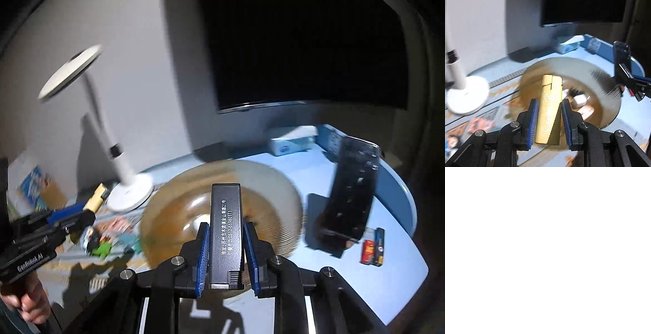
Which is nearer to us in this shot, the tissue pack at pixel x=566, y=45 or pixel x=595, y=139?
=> pixel x=595, y=139
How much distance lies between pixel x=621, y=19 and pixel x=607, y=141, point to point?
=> around 113.6 cm
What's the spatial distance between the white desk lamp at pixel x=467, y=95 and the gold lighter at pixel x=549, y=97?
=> around 30.1 cm
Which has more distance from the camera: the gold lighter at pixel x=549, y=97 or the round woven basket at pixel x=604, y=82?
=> the round woven basket
